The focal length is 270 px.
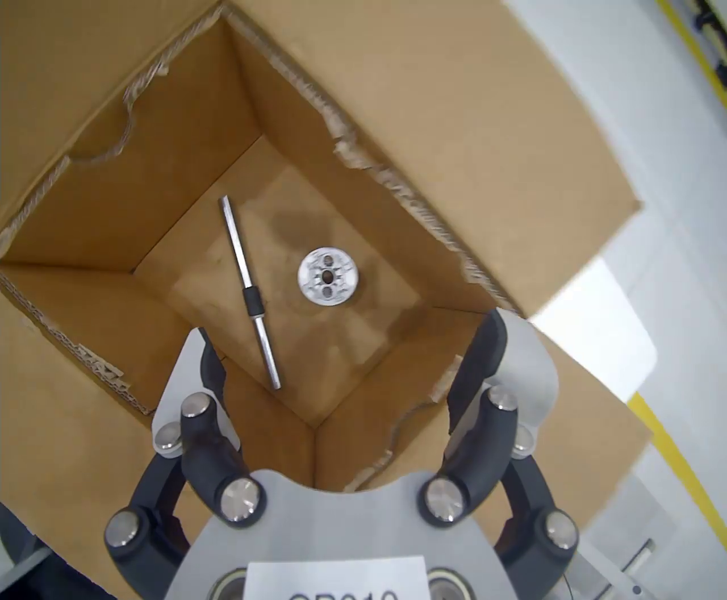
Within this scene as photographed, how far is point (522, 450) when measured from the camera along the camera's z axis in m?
0.08

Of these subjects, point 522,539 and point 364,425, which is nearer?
point 522,539

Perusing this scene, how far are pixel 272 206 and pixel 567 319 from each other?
1.431ft

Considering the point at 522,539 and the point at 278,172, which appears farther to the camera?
the point at 278,172

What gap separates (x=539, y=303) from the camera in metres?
0.20

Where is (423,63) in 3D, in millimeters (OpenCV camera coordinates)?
(47, -157, 174)

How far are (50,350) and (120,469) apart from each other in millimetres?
85

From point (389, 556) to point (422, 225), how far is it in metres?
0.19

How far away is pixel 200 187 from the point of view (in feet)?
0.96

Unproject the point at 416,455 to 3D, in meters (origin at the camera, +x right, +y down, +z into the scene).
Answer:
(0.042, 0.111, 0.189)

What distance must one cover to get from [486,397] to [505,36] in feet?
0.80

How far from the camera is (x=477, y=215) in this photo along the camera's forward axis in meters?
0.19

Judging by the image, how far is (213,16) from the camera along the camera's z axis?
0.16m

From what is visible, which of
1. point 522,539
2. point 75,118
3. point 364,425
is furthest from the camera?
point 364,425

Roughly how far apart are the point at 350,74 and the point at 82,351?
0.25 m

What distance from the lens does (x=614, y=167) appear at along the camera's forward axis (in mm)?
196

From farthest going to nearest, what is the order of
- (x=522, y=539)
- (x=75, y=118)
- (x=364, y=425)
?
(x=364, y=425) → (x=75, y=118) → (x=522, y=539)

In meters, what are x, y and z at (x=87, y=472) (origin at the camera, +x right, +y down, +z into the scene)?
(-0.167, 0.109, 0.160)

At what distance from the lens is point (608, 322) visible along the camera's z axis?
0.40 meters

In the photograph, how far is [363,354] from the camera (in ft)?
1.16

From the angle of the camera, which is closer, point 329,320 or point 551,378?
point 551,378

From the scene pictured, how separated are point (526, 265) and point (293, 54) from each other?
0.21m

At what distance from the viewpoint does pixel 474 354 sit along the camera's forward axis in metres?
0.10
